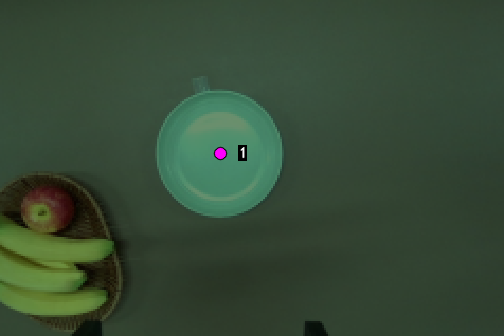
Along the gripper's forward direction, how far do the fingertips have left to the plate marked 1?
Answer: about 398 mm
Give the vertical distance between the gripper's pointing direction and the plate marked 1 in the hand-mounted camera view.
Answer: up: 103 mm
